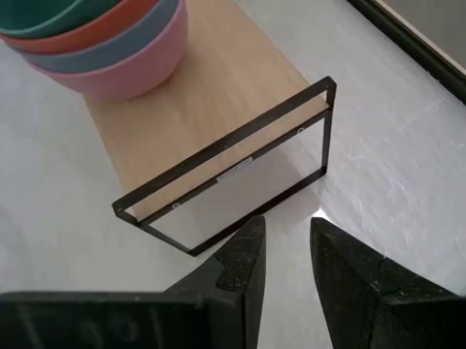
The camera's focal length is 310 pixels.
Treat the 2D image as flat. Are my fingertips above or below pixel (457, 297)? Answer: Above.
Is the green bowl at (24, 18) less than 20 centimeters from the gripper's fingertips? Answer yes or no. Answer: No.
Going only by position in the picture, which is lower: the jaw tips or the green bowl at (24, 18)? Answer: The jaw tips.
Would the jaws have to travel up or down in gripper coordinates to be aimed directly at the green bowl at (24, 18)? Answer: Up.
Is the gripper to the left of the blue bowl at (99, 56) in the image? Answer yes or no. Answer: No.
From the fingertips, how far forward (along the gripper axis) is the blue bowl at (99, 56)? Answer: 15.9 centimeters.
